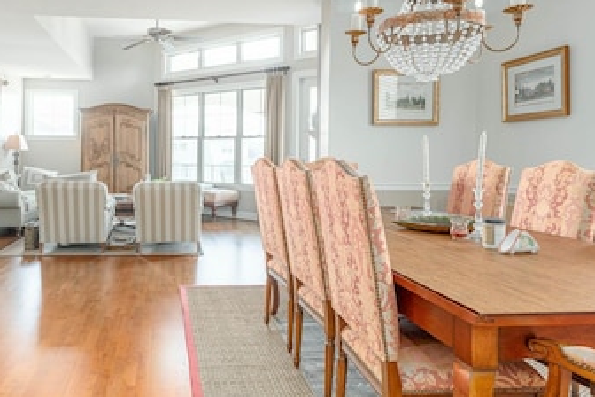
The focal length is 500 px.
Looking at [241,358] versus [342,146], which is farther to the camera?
[342,146]

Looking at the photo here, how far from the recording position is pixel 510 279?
1.64 metres

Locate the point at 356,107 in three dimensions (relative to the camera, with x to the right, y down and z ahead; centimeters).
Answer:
(51, -84, 466)

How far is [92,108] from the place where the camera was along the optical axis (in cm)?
825

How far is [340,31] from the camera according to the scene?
14.6ft

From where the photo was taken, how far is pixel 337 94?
181 inches

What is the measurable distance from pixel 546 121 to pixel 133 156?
630 centimetres

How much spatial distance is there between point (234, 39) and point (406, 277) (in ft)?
23.5

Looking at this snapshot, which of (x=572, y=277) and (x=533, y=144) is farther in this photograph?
(x=533, y=144)

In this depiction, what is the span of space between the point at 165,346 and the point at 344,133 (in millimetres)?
2611

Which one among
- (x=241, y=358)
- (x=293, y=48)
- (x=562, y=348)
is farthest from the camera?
(x=293, y=48)

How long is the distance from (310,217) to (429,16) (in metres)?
1.06

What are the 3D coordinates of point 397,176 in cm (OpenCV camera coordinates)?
(87, -22, 479)

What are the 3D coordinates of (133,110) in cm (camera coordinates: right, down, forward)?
(-287, -153, 837)

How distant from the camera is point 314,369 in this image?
2616mm

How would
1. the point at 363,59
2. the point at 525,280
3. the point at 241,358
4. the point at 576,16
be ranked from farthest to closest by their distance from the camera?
the point at 363,59 > the point at 576,16 > the point at 241,358 > the point at 525,280

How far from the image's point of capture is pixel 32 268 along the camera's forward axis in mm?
4356

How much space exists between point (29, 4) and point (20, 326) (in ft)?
10.0

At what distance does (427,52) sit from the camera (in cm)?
254

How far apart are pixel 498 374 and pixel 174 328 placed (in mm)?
1969

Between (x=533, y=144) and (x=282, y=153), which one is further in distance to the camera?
(x=282, y=153)

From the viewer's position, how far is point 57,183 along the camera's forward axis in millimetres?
4743

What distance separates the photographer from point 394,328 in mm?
1529
